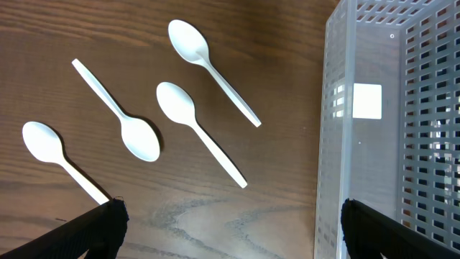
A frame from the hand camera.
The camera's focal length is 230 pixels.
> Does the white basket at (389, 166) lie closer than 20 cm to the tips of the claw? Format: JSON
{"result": false}
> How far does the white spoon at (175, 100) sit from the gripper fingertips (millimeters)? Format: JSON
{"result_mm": 224}
